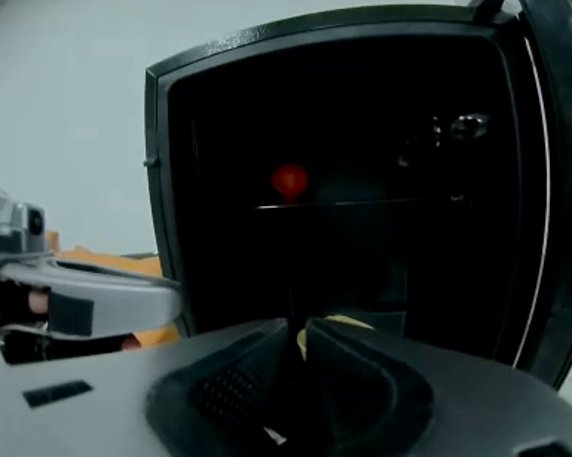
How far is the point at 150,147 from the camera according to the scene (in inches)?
8.10

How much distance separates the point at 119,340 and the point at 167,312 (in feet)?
0.159

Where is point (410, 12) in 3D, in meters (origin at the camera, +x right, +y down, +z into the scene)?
(0.102, -0.175, 0.120)

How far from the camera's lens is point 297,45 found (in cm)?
15.1

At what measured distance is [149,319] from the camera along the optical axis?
11.2 centimetres

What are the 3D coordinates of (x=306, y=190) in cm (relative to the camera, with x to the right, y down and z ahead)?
(4.2, -7.6, 44.7)

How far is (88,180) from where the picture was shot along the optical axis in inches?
32.05

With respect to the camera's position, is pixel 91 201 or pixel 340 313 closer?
pixel 340 313

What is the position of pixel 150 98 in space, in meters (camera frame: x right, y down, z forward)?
(-0.146, -0.136, 0.196)

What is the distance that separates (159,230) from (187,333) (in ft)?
0.407

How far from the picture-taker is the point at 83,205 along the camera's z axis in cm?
84.9

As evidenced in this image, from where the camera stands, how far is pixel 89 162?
0.785 metres

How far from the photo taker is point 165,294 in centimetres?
11.8

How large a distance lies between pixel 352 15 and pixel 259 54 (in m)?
0.086

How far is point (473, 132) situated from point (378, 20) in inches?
5.20

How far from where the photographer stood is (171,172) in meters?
0.207

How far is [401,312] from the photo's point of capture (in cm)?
47.8

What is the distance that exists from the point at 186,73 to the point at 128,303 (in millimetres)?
206

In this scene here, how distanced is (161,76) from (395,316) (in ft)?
2.011
